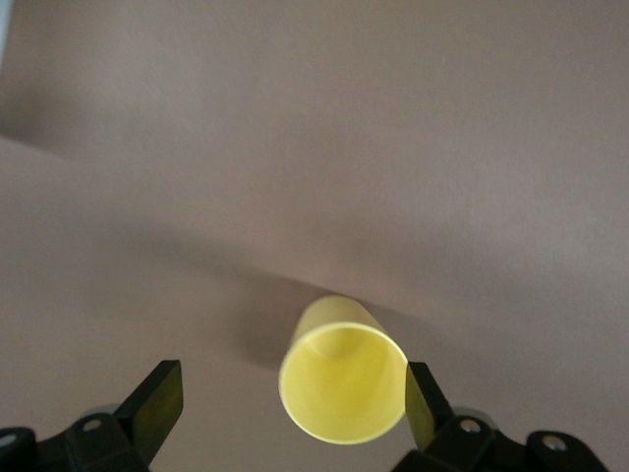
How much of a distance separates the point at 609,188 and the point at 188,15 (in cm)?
32.6

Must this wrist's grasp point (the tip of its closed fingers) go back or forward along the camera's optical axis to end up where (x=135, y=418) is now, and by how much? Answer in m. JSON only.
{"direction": "back", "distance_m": 0.049}

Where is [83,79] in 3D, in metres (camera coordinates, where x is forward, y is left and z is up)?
(0.258, 0.160, 0.110)

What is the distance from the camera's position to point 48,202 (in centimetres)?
27.0

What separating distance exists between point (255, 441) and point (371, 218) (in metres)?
0.20

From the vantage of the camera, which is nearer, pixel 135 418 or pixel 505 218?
pixel 135 418

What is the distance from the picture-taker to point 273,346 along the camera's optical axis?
0.29m

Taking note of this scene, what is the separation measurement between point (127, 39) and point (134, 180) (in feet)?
0.31

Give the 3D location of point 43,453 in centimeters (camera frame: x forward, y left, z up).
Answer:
(10.0, 7.2, -5.6)

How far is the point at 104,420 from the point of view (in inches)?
4.19

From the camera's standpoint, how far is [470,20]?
0.852 feet

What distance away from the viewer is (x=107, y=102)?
26.1 centimetres

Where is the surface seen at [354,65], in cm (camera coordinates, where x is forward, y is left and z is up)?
(26.2, -2.5, 12.1)

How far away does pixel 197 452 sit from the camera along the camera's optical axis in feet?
1.00

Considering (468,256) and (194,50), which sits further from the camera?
(468,256)

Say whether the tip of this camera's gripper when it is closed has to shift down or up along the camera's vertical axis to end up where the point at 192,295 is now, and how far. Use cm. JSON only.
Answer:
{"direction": "up", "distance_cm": 2.1}

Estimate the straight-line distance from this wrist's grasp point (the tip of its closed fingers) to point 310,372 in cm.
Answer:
10.4

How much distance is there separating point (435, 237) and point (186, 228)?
0.18 metres

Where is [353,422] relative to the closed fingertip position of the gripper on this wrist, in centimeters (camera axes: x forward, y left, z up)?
(6.7, -3.2, -4.9)

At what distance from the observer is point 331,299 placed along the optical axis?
0.28m

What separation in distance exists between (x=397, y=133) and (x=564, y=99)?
0.401 feet

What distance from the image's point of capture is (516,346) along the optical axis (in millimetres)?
299

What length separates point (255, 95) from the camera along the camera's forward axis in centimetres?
26.4

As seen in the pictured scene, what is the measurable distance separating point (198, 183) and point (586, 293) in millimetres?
307
